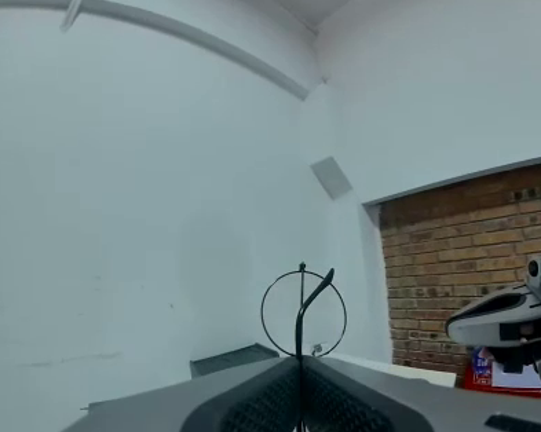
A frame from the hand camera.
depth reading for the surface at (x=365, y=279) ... 98.0 cm.
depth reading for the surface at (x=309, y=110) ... 127.5 cm.
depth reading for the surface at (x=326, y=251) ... 107.1 cm.
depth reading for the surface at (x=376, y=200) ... 107.2 cm.
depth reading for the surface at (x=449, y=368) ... 67.5 cm.
